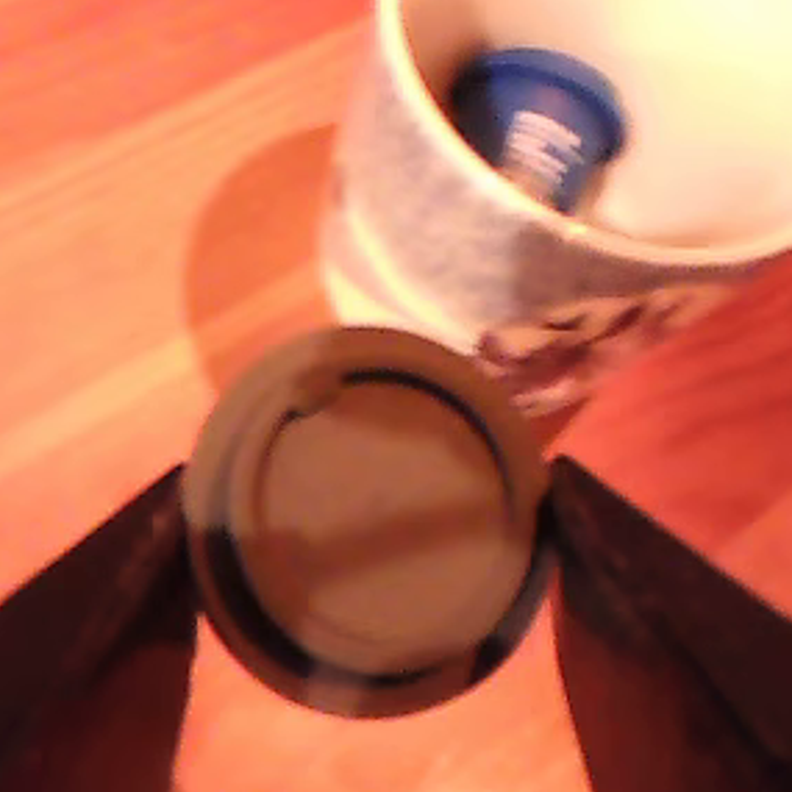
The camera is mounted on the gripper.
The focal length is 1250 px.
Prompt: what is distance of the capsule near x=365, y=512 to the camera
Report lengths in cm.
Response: 11.6 cm, roughly.

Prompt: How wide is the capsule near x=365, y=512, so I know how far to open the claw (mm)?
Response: My estimate is 33 mm.

